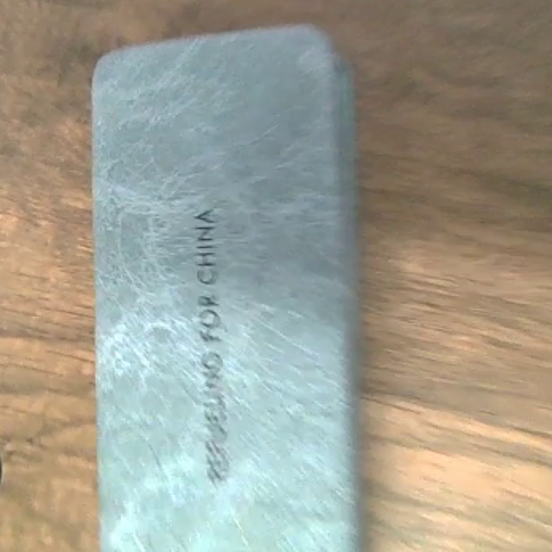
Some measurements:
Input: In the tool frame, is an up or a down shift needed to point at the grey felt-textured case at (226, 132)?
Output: The gripper should go up.
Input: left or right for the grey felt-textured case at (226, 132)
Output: Going by the photo, left.
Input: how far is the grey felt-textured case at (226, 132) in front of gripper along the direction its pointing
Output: 0.080 meters forward.
